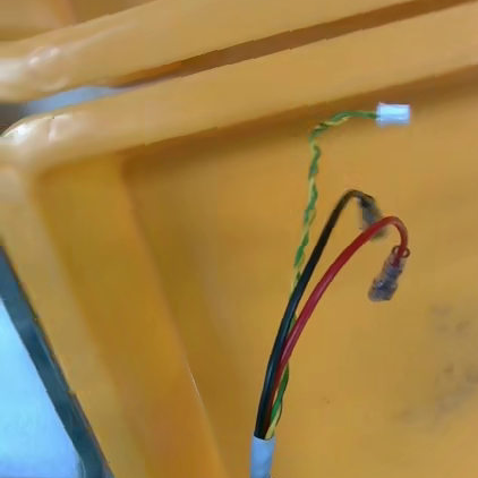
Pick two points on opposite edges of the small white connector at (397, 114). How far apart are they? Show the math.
Actual size ≈ 1.4 cm
Opposite edges: (377, 114), (410, 114)
Size in the image = 410 - 377 = 33 px
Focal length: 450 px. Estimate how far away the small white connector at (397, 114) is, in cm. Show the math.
Depth = focal length · actual size / size in the image = 450 · 1.4 / 33 = 19.1 cm
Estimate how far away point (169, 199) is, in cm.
20.1
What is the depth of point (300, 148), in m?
0.189
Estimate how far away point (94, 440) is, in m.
0.222
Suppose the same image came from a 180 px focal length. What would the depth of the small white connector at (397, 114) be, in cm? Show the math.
Depth = focal length · actual size / size in the image = 180 · 1.4 / 33 = 7.6 cm
